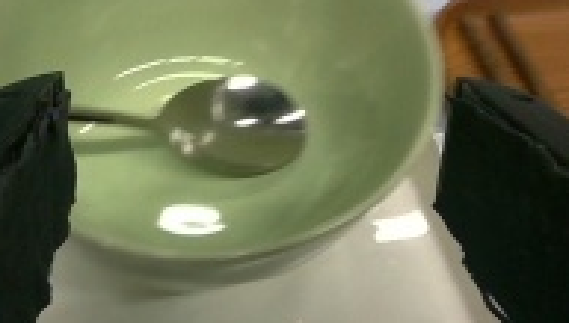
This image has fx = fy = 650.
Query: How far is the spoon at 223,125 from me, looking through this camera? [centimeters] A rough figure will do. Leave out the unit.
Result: 19
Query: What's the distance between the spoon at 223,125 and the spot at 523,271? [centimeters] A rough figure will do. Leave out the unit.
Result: 12
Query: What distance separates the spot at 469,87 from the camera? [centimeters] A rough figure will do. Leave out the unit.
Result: 10
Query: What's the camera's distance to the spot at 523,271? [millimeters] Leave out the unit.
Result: 87
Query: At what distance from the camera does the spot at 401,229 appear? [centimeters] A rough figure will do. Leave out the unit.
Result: 22
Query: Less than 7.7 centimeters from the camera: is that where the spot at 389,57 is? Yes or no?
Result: no
